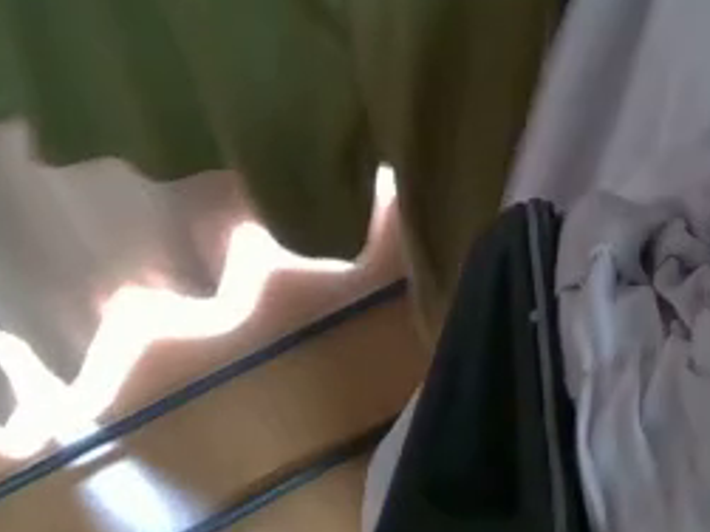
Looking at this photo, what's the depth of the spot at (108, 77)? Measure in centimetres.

approximately 68.5 cm

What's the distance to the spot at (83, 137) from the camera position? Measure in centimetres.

approximately 75.3 cm

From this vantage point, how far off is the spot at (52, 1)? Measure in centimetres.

approximately 63.8 cm

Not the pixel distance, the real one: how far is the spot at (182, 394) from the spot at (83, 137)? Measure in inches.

approximately 18.3 in

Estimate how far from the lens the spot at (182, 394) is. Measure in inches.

approximately 45.1 in

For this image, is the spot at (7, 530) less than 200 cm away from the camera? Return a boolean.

true

